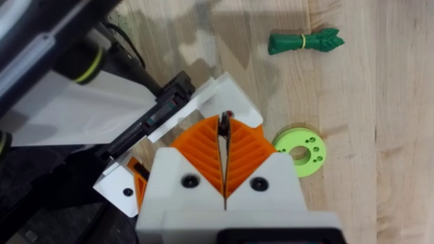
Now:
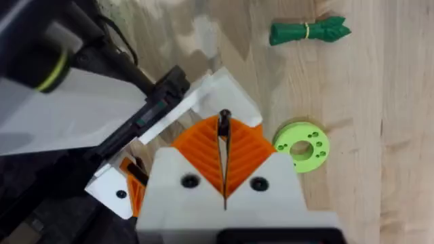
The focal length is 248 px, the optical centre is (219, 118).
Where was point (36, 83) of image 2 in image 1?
[75, 76]
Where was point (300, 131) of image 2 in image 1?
[297, 137]
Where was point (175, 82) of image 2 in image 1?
[183, 84]
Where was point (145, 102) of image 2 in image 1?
[155, 103]
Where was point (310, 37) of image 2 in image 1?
[306, 47]
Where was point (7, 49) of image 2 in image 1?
[58, 45]
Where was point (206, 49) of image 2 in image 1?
[208, 57]
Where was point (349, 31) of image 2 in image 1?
[343, 42]
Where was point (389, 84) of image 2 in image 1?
[382, 92]
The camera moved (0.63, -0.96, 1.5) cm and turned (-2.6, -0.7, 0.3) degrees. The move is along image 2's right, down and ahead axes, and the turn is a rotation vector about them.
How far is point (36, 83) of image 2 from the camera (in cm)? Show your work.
Same point in image 1: (75, 76)
Lens distortion: small
Corrected for the turn = (75, 76) rotated by (2.6, 0.7, -0.3) degrees = (78, 65)
Parallax in x = 78 − 36 = 42 px
Pixels from centre = 78 − 219 = -141 px
Depth = (focal length × move right − pixels from centre × move ahead) ÷ parallax = (248 × 0.63 − (-141) × 1.5) ÷ 42 = (156.24 − (-211.5)) ÷ 42 = 367.74 ÷ 42 = 8.8 cm
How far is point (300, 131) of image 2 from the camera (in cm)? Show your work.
Same point in image 1: (297, 137)
Lens distortion: small
Corrected for the turn = (297, 137) rotated by (2.6, 0.7, -0.3) degrees = (300, 125)
Parallax in y = 125 − 131 = -6 px, too small to triangulate
Depth ≈ 40.3 cm
